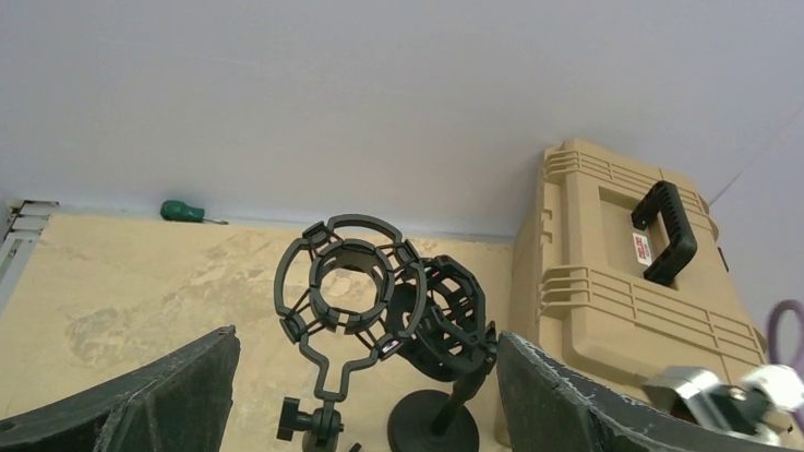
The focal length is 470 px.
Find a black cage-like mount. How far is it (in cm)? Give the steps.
Location: (387, 262)
Edges: (294, 342), (406, 240)
Apparent size = √((406 − 294)² + (342 − 240)²) = 151 px
Actual size ≈ 9.5 cm
Distance = focal length × actual size / apparent size = 470 × 9.5 / 151 = 29.6 cm
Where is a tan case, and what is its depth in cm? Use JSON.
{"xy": [625, 325], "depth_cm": 44.2}
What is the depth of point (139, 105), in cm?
59.0
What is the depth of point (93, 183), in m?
0.661
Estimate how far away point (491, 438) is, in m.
0.568
